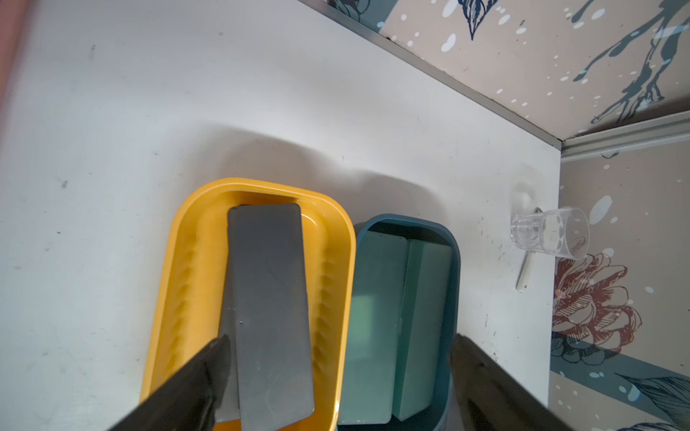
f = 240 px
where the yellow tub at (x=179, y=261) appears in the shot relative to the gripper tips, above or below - above
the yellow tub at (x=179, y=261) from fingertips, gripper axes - 14 cm to the left; 4 cm down; 10 cm forward
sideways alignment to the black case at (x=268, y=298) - 7 cm to the left
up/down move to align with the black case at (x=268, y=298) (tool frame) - 8 cm down
